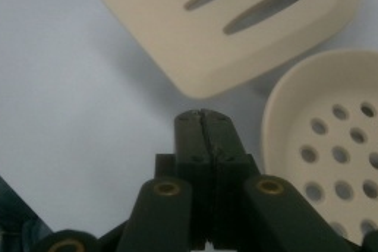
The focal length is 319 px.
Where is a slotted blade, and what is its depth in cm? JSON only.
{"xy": [235, 8], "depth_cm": 13.1}
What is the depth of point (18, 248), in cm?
23.9
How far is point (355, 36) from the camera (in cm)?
14.2
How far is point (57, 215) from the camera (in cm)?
15.9
